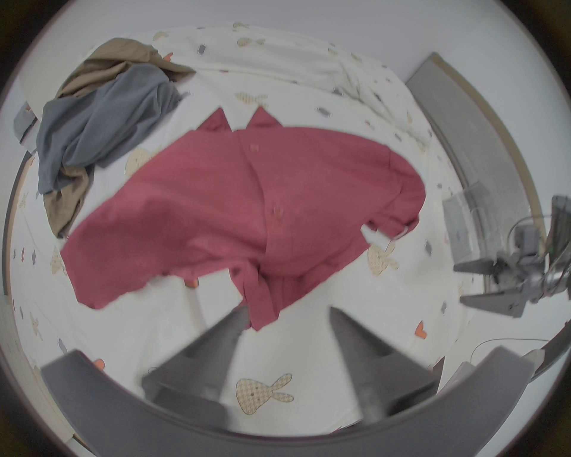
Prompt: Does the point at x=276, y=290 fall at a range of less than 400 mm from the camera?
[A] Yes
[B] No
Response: [A] Yes

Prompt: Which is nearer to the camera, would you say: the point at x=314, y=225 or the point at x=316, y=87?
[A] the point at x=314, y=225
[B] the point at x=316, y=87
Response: [A] the point at x=314, y=225

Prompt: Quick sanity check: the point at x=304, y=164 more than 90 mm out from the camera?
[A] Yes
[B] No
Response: [A] Yes

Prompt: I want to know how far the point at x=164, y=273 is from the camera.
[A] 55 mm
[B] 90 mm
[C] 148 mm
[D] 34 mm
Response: [C] 148 mm

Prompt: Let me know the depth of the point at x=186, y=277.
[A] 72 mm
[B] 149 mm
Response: [B] 149 mm

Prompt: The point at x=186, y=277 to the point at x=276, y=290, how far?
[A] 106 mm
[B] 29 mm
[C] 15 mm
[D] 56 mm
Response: [A] 106 mm

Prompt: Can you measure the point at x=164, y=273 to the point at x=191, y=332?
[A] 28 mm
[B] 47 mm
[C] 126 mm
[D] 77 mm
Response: [D] 77 mm

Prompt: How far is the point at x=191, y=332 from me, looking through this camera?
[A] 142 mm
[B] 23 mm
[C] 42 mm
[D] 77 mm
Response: [A] 142 mm

